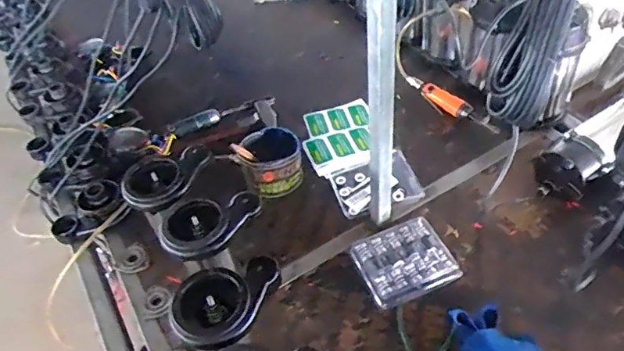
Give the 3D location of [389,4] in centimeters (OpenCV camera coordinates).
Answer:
(10.3, -22.7, 64.8)

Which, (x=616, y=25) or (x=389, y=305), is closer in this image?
(x=389, y=305)

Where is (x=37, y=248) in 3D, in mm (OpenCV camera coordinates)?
(-1107, 297, 1958)

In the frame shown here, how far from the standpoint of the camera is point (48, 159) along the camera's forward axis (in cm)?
116.3

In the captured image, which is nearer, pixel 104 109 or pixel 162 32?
pixel 162 32

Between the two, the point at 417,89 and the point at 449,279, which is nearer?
the point at 449,279

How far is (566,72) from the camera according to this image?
1055 mm

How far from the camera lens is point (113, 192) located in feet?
3.370

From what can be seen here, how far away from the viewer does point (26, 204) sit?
2072 millimetres

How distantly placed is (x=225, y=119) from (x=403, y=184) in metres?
0.470

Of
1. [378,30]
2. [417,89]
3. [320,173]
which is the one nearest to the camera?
[378,30]

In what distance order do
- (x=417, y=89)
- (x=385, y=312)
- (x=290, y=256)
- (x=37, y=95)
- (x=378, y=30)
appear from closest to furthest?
(x=378, y=30) < (x=385, y=312) < (x=290, y=256) < (x=417, y=89) < (x=37, y=95)

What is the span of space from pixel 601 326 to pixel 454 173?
1.361 ft

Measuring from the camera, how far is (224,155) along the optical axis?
111.3 centimetres

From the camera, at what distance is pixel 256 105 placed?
1.224m

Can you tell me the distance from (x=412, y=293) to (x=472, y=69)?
61.3 centimetres

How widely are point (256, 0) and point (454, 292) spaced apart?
1279mm

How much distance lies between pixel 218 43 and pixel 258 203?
0.709 m

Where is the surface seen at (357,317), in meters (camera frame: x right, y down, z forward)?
(0.080, 0.250, 0.845)

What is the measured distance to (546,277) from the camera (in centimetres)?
86.1

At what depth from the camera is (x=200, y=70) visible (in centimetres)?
139.2

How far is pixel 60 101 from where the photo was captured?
130.2 cm

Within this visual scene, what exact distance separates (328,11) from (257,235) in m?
0.845
